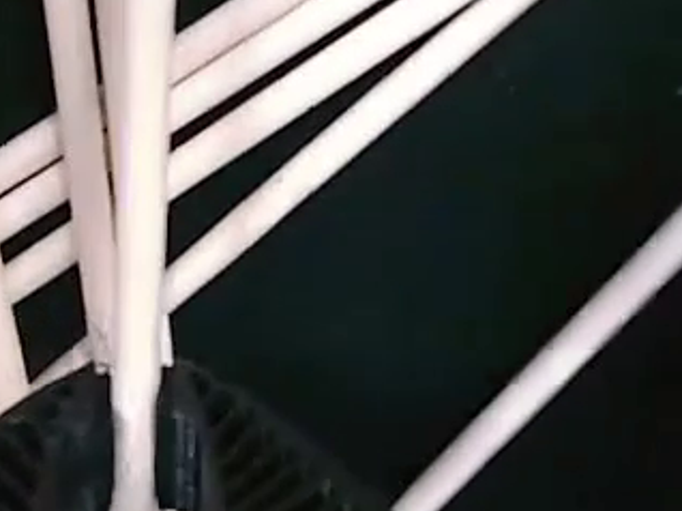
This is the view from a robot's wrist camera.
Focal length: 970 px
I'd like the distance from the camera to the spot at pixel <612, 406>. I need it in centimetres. about 17.0cm
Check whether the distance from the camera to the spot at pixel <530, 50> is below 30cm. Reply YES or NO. YES
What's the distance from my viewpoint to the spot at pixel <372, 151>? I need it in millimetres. about 149mm
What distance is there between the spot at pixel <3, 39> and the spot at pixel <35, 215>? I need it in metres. about 0.026m
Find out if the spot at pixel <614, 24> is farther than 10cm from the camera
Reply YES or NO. YES
